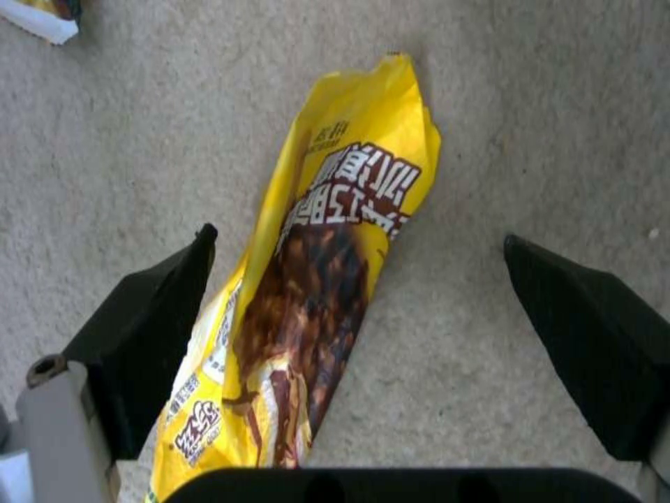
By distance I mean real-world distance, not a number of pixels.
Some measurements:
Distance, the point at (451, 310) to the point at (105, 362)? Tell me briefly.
approx 11.7 centimeters
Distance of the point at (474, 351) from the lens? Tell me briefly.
13.8 centimeters, roughly.
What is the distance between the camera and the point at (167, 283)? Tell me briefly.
Looks like 9.4 centimeters.
